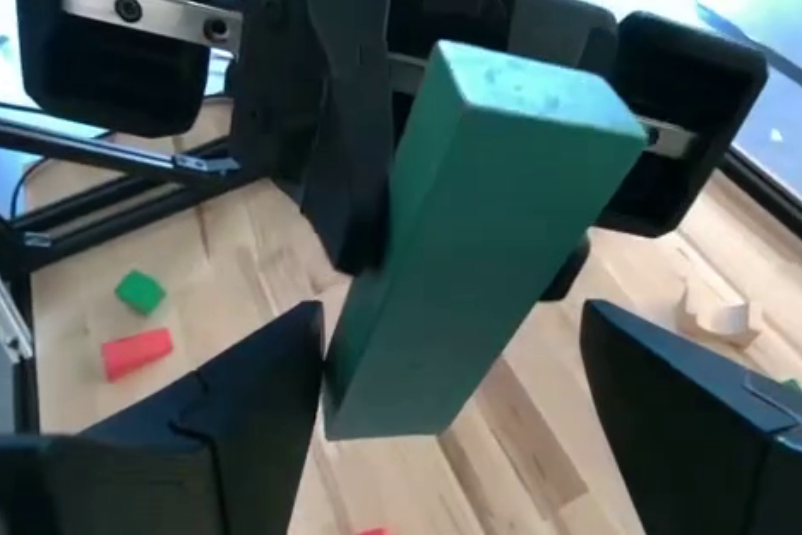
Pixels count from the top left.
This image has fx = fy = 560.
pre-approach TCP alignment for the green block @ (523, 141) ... 0.3 centimeters right, 4.2 centimeters up.
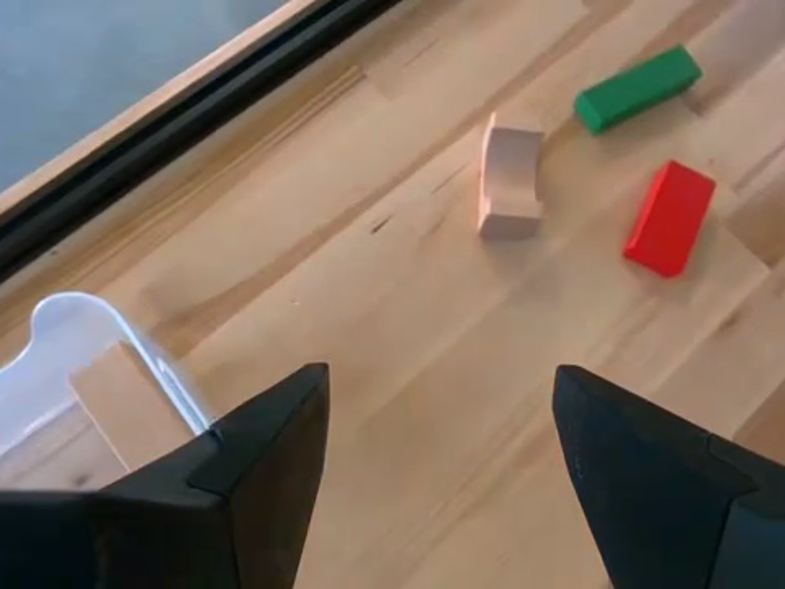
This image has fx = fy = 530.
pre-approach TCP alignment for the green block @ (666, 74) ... 14.9 centimeters right, 7.5 centimeters up.
